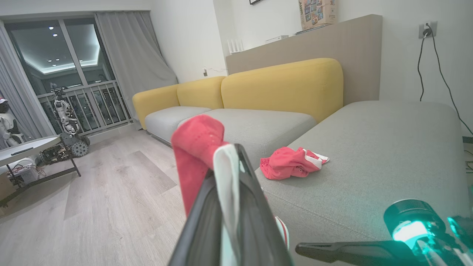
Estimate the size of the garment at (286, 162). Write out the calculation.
Actual size ≈ 22.9 cm
Endpoints: (260, 165), (329, 158)
Size in the image = √((329 - 260)² + (165 - 158)²) = 69 px
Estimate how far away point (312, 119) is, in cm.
118.2
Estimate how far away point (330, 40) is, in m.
1.291
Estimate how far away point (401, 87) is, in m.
1.213
